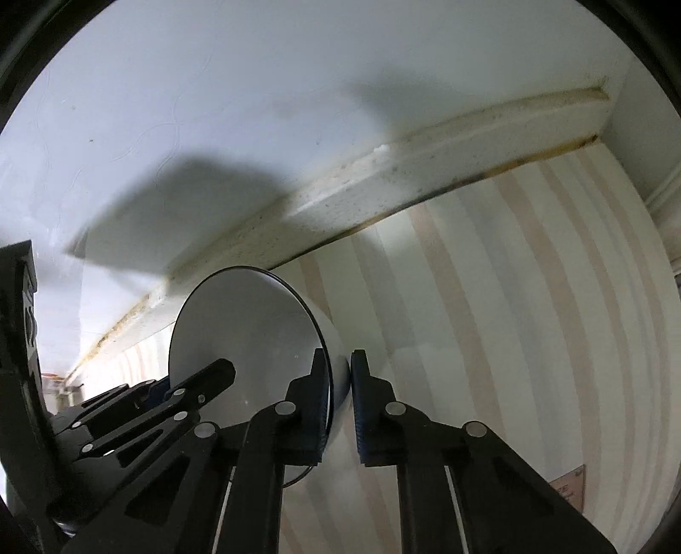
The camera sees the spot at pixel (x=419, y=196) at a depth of 149 millimetres.
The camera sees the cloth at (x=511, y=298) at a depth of 118 millimetres.
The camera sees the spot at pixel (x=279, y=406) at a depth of 78 millimetres.
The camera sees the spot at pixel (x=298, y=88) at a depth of 78 millimetres.
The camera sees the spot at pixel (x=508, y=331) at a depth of 116 millimetres.
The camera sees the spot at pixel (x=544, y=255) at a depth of 113 millimetres.
